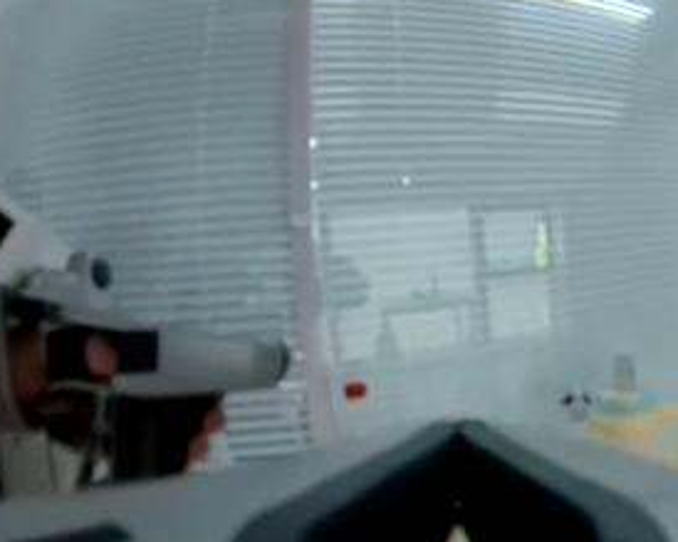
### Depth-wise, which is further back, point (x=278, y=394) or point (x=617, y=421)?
Point (x=278, y=394)

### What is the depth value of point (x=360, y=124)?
Around 585 mm

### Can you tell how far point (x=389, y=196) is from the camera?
Around 580 mm

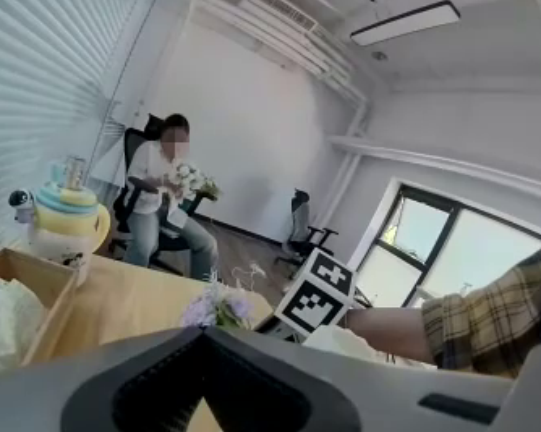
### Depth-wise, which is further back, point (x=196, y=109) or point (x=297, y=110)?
Point (x=297, y=110)

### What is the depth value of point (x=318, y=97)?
Around 3839 mm

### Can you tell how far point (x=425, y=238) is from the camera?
Around 3202 mm

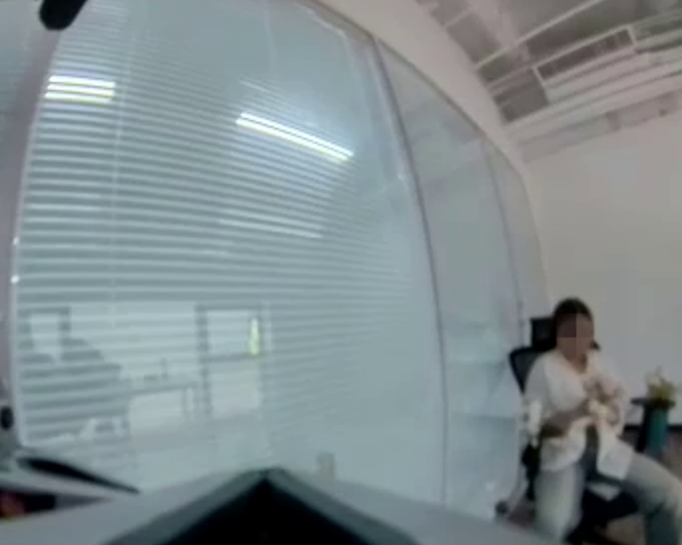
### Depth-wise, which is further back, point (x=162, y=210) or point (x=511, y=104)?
Point (x=511, y=104)

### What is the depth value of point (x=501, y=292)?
Around 1565 mm

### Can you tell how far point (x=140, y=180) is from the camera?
Around 444 mm

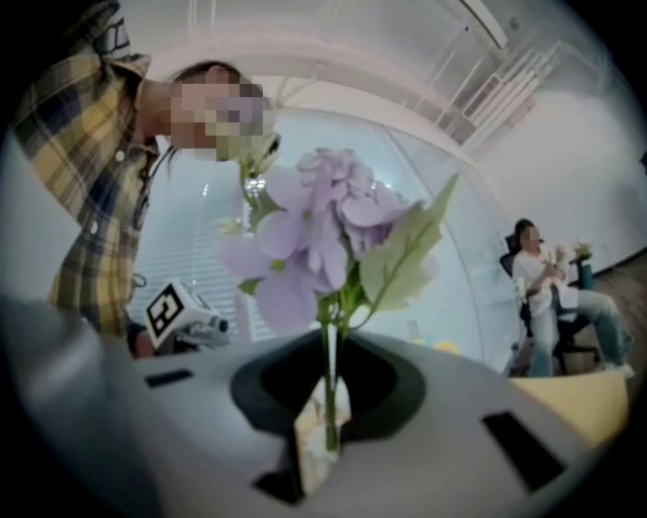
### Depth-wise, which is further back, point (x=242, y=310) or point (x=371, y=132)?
Point (x=371, y=132)

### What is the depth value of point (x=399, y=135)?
Around 1157 mm

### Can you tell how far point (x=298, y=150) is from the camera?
Around 717 mm

